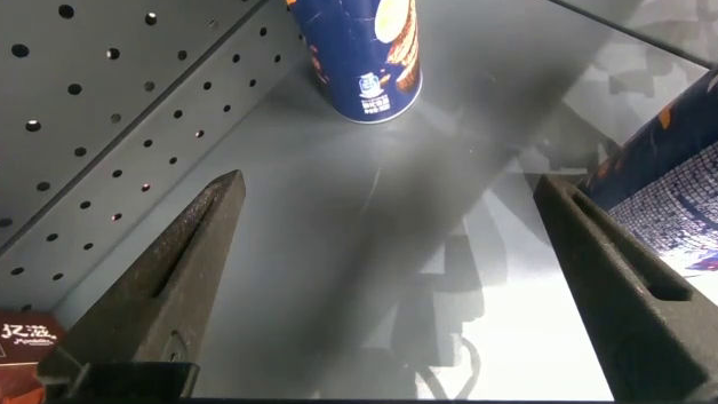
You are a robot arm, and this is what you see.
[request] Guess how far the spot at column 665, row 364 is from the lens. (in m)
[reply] Estimated at 0.072 metres.
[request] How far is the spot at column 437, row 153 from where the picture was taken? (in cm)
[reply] 23.5 centimetres.
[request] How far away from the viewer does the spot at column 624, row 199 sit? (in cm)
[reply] 16.8 centimetres.
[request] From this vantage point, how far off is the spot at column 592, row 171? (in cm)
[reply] I'd estimate 21.7 centimetres.
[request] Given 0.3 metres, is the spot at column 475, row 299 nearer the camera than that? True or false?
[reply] True.
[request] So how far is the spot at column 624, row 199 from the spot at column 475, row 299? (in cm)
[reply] Approximately 8.5 centimetres.
